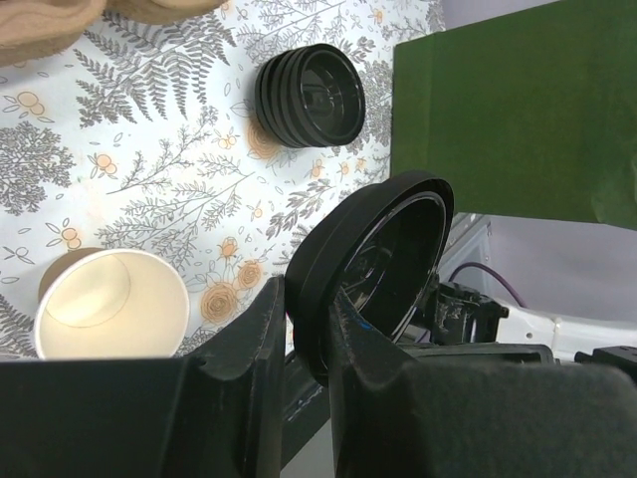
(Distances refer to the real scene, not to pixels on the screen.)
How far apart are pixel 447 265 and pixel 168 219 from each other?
492 millimetres

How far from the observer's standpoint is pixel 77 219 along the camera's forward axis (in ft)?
0.96

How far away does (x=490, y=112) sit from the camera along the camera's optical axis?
1.369ft

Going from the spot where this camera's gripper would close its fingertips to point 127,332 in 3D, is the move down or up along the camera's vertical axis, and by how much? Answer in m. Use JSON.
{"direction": "down", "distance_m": 0.052}

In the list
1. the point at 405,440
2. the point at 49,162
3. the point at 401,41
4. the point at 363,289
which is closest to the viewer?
the point at 405,440

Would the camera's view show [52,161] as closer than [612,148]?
Yes

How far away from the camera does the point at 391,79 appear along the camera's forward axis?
50.8 centimetres

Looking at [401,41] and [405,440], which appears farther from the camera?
[401,41]

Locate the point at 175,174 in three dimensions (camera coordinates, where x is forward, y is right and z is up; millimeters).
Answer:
(338, -117, 59)

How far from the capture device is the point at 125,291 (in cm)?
32.4

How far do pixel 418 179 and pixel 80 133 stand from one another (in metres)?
0.26

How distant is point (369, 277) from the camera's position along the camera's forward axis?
181 mm

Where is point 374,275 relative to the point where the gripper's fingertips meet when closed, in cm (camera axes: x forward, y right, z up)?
(3.3, 3.1, 0.3)

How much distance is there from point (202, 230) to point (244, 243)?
4.8cm

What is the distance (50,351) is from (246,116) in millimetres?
255

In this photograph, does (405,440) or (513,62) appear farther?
(513,62)

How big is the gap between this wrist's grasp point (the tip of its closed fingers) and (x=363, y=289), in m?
0.04

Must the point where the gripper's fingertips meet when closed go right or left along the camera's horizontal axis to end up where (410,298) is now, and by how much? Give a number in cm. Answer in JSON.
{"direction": "right", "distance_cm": 4.8}

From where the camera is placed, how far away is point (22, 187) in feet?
0.88

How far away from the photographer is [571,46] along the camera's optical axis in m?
0.36

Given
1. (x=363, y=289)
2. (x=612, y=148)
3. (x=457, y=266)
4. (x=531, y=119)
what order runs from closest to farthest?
(x=363, y=289) → (x=612, y=148) → (x=531, y=119) → (x=457, y=266)

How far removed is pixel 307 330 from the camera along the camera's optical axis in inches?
4.73

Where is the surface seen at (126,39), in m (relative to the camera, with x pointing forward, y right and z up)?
(0.298, -0.142, 0.157)

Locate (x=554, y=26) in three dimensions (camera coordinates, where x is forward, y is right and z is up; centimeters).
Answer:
(36.5, 23.1, 20.4)

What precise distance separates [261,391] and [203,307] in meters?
0.33

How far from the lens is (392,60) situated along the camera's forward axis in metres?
0.51

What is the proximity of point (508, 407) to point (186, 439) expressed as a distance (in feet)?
0.09
